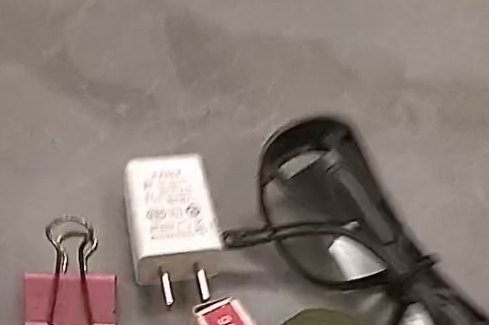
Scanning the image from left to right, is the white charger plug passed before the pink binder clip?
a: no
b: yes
a
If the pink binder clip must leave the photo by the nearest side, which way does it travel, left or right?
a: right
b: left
b
